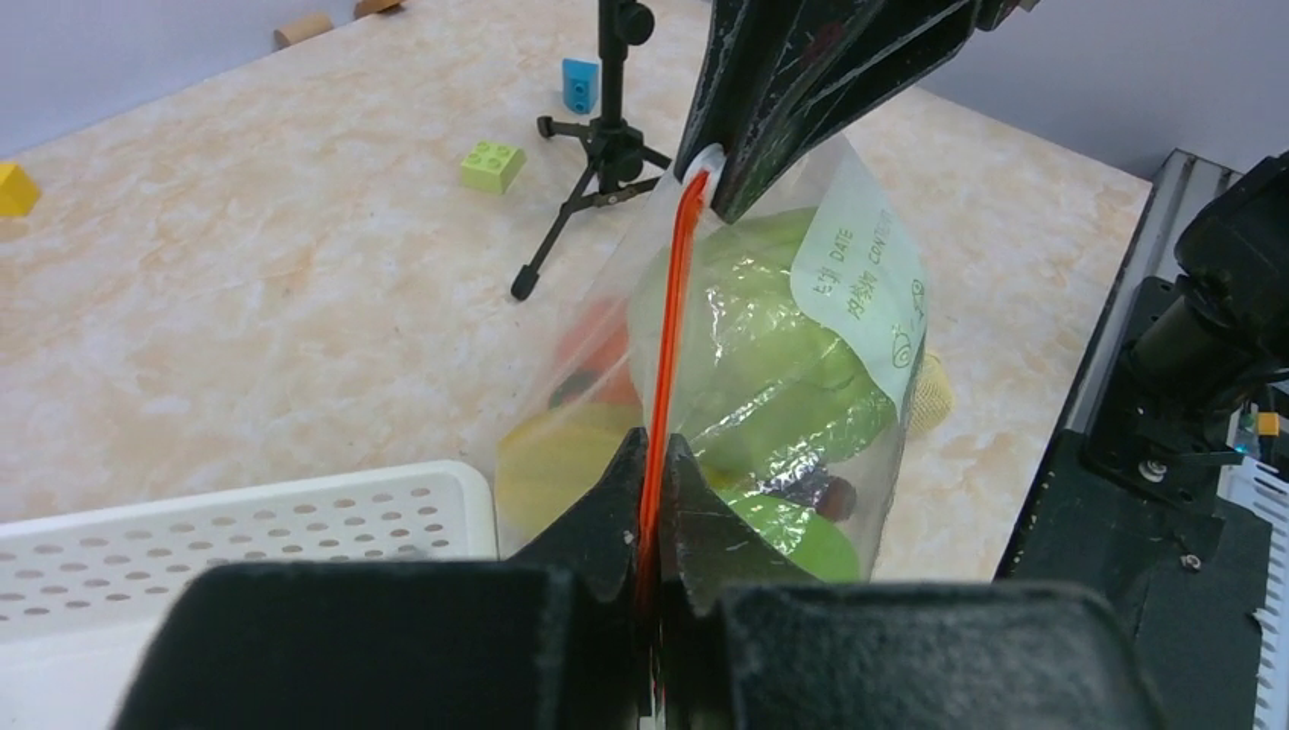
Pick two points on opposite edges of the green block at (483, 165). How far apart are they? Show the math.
Real size ≈ 4.0 cm
Edges: (463, 161), (517, 172)
Size in the image = √((517 − 463)² + (172 − 161)²) = 55 px
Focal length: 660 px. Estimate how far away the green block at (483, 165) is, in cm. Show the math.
Distance = focal length × real size / size in the image = 660 × 4.0 / 55 = 48.0 cm
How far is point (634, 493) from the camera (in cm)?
10.4
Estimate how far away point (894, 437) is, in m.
0.19
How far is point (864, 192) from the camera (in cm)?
21.7
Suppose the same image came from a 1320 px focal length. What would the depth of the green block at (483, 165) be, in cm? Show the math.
Distance = focal length × real size / size in the image = 1320 × 4.0 / 55 = 96.0 cm
